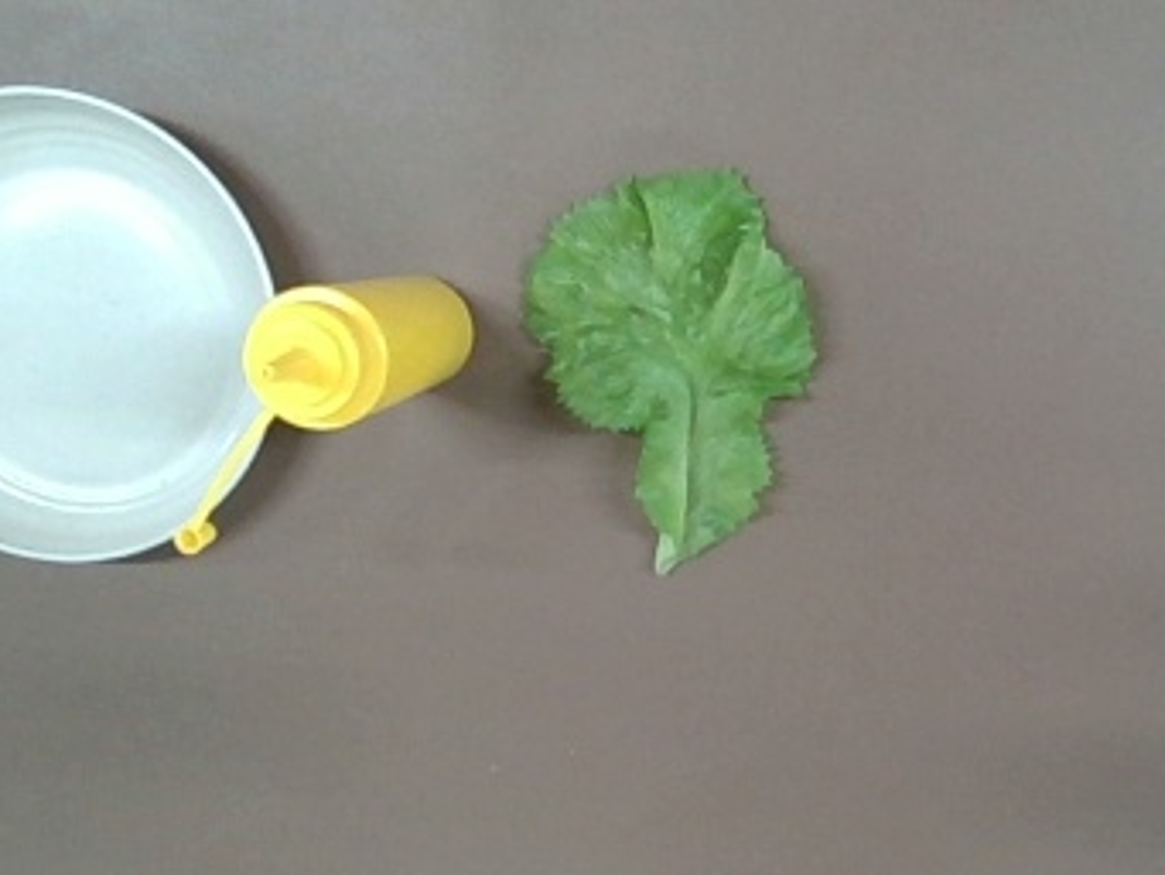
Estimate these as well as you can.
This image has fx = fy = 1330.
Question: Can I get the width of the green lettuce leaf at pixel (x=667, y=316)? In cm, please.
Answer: 10.8 cm

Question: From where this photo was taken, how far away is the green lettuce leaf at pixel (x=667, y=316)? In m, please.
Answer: 0.552 m

